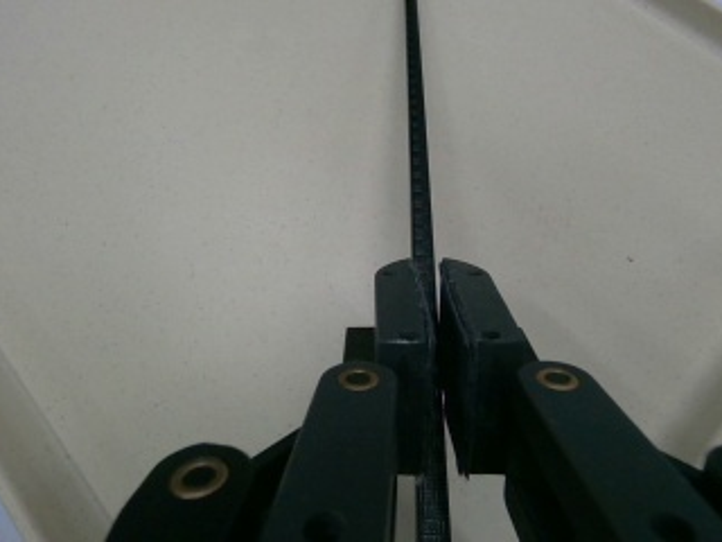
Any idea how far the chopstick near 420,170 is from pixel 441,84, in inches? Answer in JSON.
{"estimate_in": 2.4}
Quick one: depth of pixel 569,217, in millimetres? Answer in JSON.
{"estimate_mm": 147}
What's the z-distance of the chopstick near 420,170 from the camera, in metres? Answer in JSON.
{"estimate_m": 0.125}
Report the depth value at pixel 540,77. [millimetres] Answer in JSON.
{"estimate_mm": 173}
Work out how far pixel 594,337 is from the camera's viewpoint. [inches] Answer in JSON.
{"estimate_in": 5.1}
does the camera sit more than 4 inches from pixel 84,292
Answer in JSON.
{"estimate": true}
